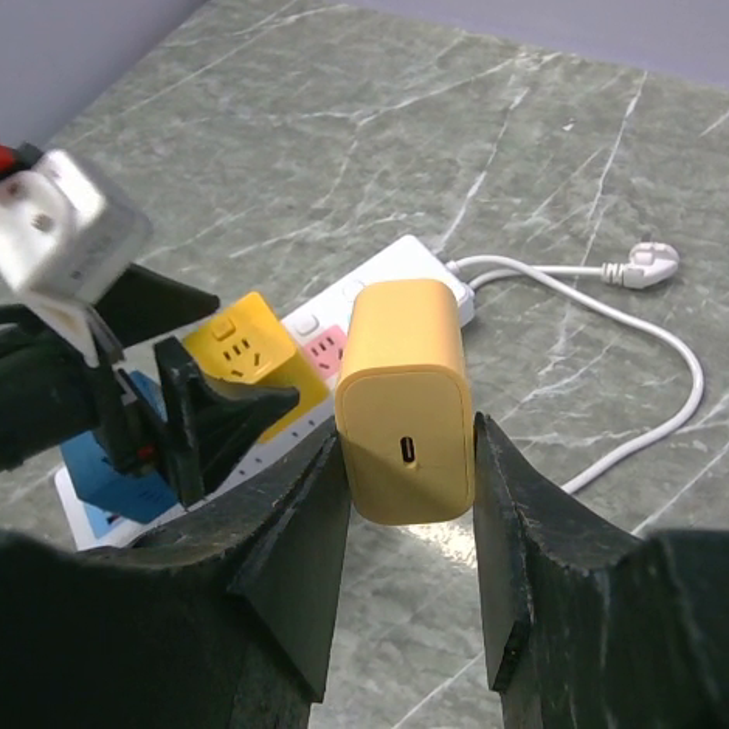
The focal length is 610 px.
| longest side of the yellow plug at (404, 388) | 5.9 cm |
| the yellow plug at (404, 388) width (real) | 2.7 cm |
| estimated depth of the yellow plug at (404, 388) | 12.1 cm |
